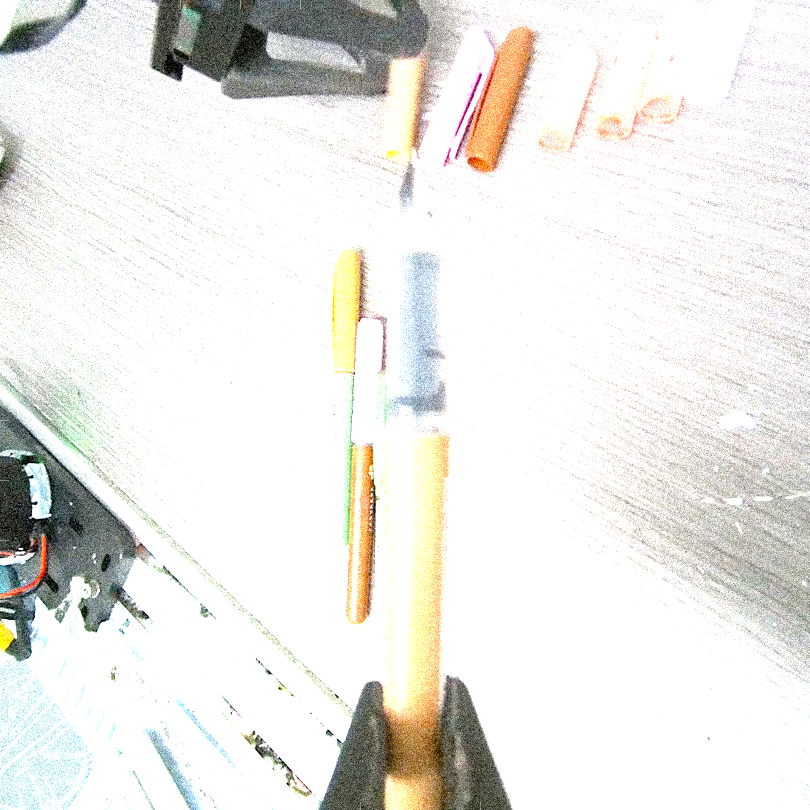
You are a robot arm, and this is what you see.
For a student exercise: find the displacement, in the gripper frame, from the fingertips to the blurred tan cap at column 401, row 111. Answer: 0.1 inches to the left, 4.5 inches up, 8.3 inches forward
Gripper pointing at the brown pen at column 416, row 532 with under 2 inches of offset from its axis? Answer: Yep
